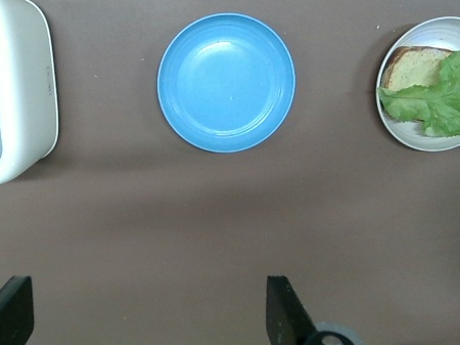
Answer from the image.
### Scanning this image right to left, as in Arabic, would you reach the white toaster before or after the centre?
After.

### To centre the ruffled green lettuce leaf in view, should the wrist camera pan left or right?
Right.

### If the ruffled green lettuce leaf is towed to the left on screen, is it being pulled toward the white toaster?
Yes.

